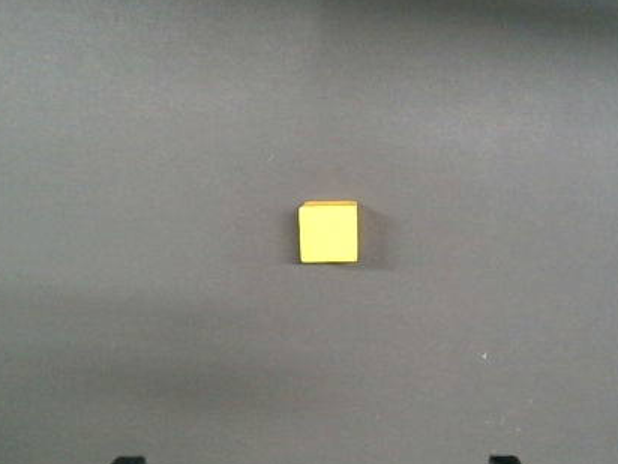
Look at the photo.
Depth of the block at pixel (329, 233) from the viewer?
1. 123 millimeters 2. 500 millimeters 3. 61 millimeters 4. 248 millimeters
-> 2. 500 millimeters
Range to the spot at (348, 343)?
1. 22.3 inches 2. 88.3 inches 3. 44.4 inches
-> 1. 22.3 inches
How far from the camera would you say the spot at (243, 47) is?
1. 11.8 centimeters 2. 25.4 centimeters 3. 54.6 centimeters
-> 3. 54.6 centimeters
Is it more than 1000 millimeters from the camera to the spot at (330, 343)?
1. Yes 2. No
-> 2. No
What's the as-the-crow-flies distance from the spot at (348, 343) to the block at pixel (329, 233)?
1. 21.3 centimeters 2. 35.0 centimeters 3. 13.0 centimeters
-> 3. 13.0 centimeters
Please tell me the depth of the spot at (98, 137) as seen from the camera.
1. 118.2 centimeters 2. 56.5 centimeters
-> 2. 56.5 centimeters
